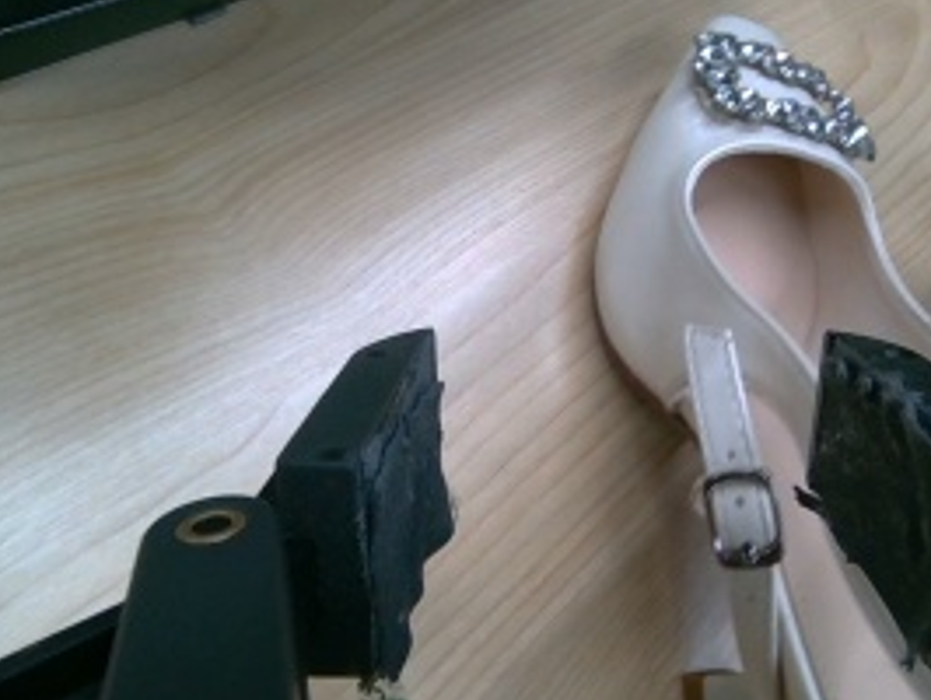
The span of the buckle seen at x=747, y=544 along its longest direction is 1.5 cm.
In this image, the depth of the shoe seen at x=750, y=176 is roughly 22.6 cm.
The distance between the lens and the buckle seen at x=747, y=544 is 11.5 cm.
